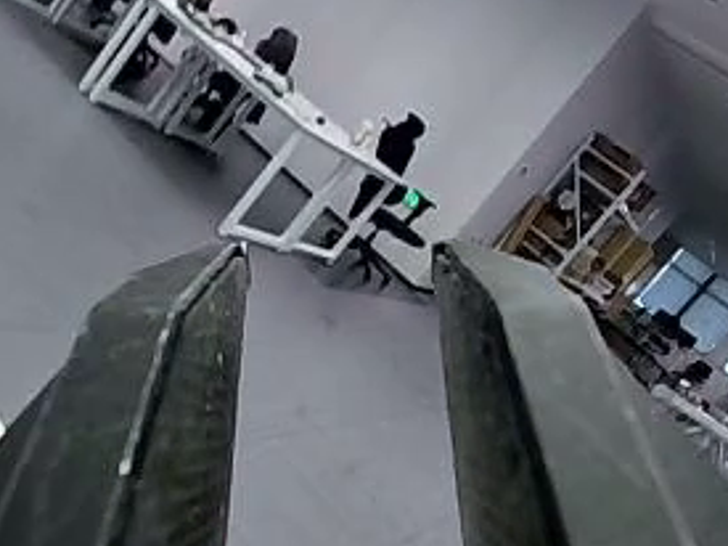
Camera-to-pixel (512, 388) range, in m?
0.068 m
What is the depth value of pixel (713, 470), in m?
0.063 m
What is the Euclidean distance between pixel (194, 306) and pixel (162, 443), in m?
0.016 m
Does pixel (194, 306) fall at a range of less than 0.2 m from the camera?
yep
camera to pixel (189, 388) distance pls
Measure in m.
0.074 m
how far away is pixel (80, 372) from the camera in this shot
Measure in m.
0.070 m
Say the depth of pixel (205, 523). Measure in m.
0.077 m
